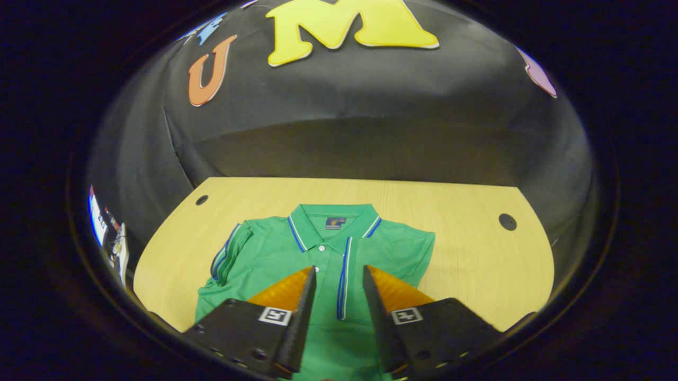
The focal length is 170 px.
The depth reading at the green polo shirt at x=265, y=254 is 0.26 m.
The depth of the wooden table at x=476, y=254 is 0.20 m.
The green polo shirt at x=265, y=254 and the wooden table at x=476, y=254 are 0.37 m apart.
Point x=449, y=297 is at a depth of 0.16 m.
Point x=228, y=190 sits 0.46 m from the camera.
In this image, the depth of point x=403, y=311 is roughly 0.06 m.
